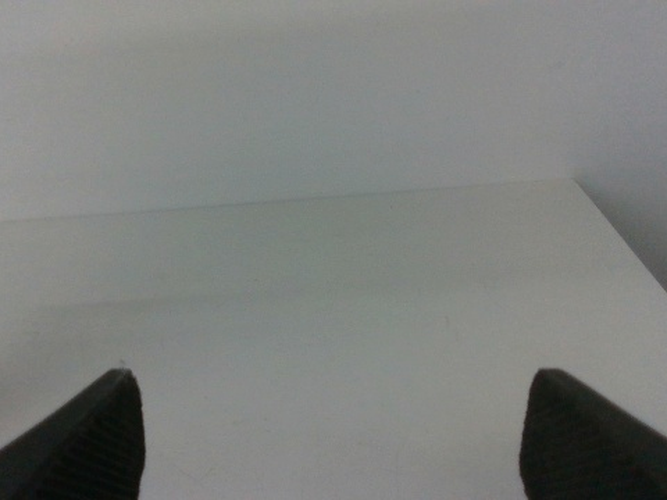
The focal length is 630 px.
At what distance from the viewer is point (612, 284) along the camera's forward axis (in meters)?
0.47

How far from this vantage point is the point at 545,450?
112 millimetres

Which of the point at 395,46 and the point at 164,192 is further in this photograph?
the point at 164,192

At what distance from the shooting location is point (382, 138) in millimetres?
621

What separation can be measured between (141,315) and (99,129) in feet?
0.80

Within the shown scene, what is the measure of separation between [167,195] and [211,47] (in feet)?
0.53

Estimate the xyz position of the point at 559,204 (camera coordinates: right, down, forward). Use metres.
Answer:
(0.209, -0.042, 0.598)

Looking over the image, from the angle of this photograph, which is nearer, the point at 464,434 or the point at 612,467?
the point at 612,467

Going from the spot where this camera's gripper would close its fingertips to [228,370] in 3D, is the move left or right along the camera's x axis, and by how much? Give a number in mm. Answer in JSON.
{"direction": "left", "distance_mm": 70}

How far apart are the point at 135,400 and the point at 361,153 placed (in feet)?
1.76

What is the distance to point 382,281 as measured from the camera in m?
0.50

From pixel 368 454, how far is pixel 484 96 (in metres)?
0.38

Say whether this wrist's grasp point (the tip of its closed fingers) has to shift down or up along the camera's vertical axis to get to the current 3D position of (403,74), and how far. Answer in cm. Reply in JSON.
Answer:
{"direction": "up", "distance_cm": 19.5}

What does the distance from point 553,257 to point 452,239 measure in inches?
3.29

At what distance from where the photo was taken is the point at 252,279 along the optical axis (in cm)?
51.4

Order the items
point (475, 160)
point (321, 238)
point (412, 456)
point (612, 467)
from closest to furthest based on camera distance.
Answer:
point (612, 467)
point (412, 456)
point (321, 238)
point (475, 160)

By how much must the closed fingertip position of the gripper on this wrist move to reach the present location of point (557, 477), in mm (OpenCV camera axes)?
(37, 6, -12)

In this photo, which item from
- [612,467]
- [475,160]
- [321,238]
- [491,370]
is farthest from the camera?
[475,160]

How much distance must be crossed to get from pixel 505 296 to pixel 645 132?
0.27 meters

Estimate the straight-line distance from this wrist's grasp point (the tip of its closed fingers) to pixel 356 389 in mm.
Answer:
276

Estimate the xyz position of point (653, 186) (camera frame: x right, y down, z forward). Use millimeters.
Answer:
(314, -62, 638)

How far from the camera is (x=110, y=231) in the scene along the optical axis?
1.983ft

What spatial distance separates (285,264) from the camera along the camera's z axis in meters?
0.53

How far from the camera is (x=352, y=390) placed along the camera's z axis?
1.274 feet

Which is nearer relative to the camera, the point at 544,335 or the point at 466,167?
the point at 544,335

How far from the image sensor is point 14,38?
580 mm

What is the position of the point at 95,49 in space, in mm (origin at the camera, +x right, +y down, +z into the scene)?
(-225, -189, 584)
